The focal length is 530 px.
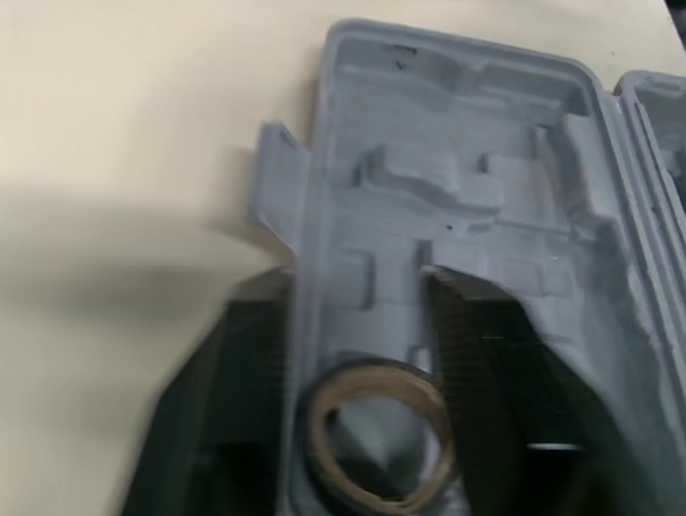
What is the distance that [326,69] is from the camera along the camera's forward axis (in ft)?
0.68

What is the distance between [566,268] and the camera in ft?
0.64

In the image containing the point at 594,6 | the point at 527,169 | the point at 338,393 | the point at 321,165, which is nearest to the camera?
the point at 338,393

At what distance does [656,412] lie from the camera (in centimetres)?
16.9

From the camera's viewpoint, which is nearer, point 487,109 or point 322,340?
point 322,340

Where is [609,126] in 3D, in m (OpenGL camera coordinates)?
(0.108, 0.054, -0.221)

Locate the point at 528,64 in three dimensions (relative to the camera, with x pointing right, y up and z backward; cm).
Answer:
(8.1, 8.5, -23.6)

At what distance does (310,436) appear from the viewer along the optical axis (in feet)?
0.47

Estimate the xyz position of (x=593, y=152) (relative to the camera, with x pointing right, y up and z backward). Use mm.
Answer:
(100, 42, -217)

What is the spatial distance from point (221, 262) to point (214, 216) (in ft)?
0.06

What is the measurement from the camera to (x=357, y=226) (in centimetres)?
18.5

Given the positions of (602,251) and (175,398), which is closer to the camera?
(175,398)

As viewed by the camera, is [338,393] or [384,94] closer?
[338,393]

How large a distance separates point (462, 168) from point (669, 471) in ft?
0.39

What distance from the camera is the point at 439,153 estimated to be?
0.652ft

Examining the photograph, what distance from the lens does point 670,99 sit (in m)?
0.24

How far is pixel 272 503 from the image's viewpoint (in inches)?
2.68

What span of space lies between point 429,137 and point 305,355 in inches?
4.29

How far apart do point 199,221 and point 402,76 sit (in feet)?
0.36

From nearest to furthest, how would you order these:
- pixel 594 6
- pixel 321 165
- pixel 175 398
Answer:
pixel 175 398 → pixel 321 165 → pixel 594 6

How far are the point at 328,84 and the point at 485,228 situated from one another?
8.1 cm

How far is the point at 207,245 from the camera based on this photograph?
0.18 m

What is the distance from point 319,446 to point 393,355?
0.04 m
